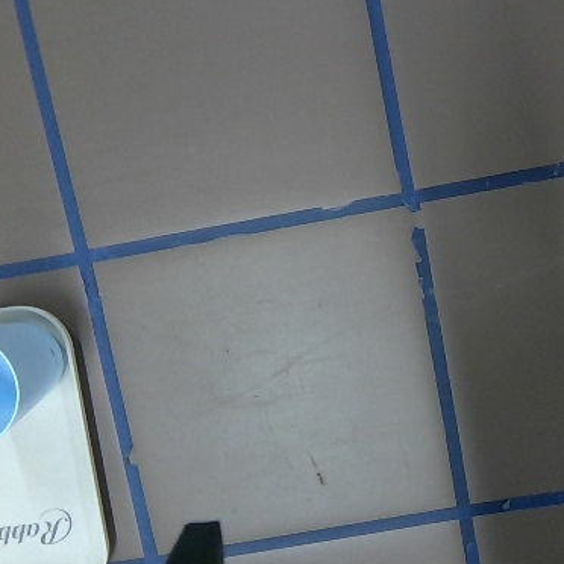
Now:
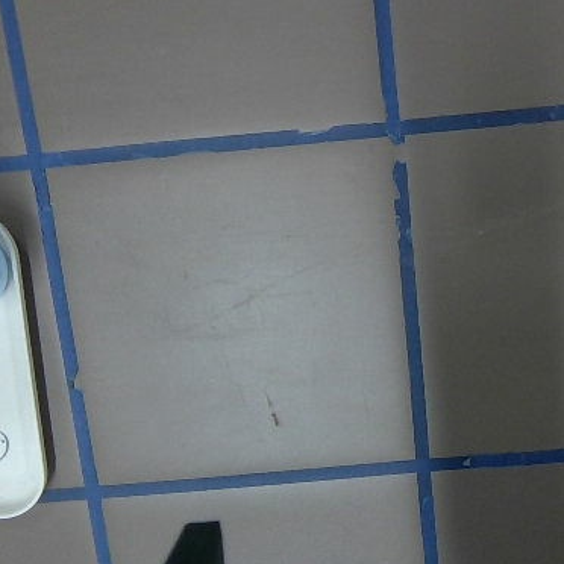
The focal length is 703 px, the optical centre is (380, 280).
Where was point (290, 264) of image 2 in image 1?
[323, 331]
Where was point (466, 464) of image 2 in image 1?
[505, 507]
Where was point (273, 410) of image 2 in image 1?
[318, 469]
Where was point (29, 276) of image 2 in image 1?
[83, 363]
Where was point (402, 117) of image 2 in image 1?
[416, 187]
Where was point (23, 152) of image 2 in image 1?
[71, 250]
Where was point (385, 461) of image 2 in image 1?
[428, 510]
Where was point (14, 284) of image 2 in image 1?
[70, 372]
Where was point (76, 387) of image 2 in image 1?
[131, 462]
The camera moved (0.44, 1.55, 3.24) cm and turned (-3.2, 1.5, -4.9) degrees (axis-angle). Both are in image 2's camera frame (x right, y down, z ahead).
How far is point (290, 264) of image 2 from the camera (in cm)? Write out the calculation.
Match in image 1: (323, 331)
Lens distortion: small
Without the rotation = (323, 331) rotated by (3.2, -1.5, 4.9) degrees = (302, 286)
Parallax in y = 286 - 264 = 22 px
Pixels from centre = 286 - 280 = 6 px
Depth = (focal length * move down - pixels from centre * move ahead) / parallax = (703 * 1.55 - 6 * 3.24) / 22 = (1089.65 - 19.44) / 22 = 1070.21 / 22 = 48.6 cm
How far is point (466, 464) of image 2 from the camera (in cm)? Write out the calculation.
Match in image 1: (505, 507)
Lens distortion: small
Without the rotation = (505, 507) rotated by (3.2, -1.5, 4.9) degrees = (466, 472)
Parallax in y = 472 - 464 = 8 px, too small to triangulate
Depth ~ 50.9 cm
